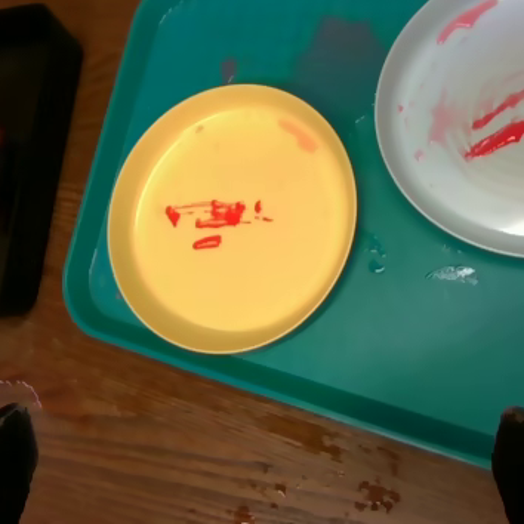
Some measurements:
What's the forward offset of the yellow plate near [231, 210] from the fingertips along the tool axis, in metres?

Approx. 0.256m.

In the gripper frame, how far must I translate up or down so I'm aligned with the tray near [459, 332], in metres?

Down by 0.087m.

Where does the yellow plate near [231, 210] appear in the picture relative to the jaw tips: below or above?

Above.

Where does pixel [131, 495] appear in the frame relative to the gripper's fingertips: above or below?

Below.

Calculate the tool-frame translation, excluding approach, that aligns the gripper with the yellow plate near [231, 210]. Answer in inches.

Left by 0.9in / down by 1.7in.

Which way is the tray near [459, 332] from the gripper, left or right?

Right.

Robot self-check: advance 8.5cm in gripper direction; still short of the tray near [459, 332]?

Yes.

